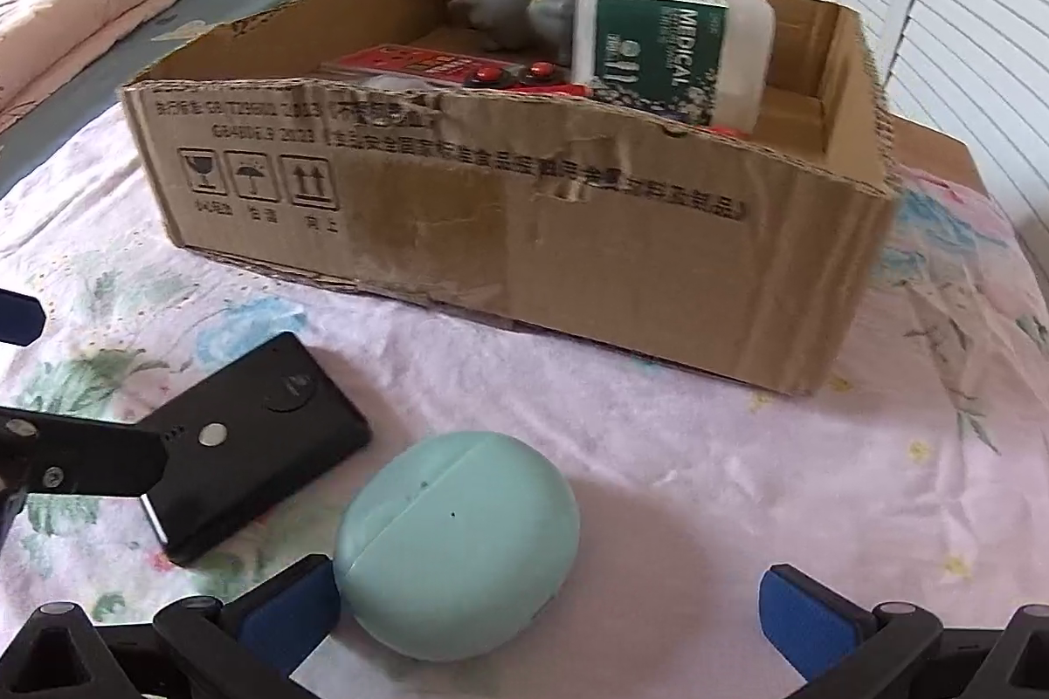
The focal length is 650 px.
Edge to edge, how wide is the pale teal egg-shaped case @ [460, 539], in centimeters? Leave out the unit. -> 5.0
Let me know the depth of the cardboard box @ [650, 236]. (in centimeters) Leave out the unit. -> 16.0
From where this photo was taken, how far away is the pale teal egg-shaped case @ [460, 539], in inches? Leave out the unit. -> 4.9
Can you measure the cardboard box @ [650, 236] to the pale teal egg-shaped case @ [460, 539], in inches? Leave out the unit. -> 3.5
